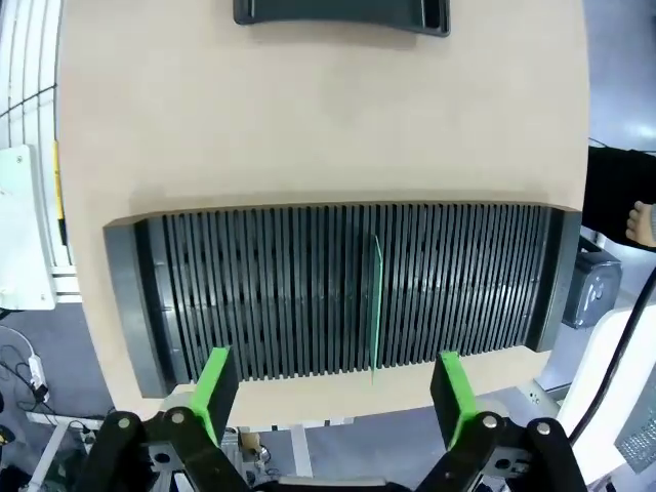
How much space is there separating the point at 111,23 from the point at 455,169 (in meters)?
0.373

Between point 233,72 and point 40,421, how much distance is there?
6.641ft

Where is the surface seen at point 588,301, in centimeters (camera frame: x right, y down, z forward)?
(93.2, 16.6, 107.5)

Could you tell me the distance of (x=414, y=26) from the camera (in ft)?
0.905

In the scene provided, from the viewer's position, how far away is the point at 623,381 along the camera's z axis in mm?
568

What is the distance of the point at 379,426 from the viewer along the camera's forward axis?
5.337 feet

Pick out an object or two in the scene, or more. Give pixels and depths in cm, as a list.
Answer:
- rack (257, 297): 33.7 cm

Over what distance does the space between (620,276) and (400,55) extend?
1325 mm

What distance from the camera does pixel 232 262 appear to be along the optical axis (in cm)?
31.9

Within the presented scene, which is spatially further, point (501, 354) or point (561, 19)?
point (501, 354)

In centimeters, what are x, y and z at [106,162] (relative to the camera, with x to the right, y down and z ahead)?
(-20.8, -8.7, 29.0)

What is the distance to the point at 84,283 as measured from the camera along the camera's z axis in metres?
0.319

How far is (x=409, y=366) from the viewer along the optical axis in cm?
41.6

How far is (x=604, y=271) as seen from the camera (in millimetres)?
1052

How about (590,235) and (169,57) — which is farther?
(590,235)

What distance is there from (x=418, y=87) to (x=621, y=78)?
5.897 ft

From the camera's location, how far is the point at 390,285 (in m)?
0.358

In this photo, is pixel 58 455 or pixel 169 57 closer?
pixel 169 57
